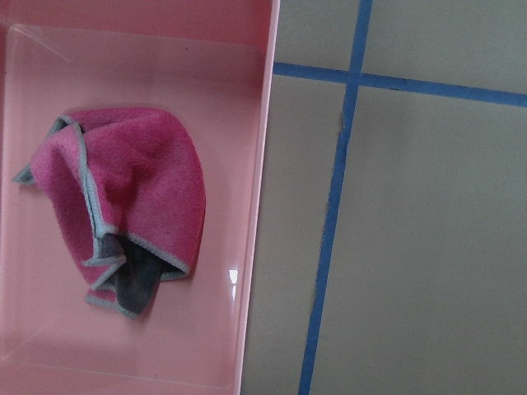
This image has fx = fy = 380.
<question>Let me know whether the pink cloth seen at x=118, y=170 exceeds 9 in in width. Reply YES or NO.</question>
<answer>NO</answer>
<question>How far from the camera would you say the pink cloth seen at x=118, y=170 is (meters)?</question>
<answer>It's 0.282 m away.</answer>
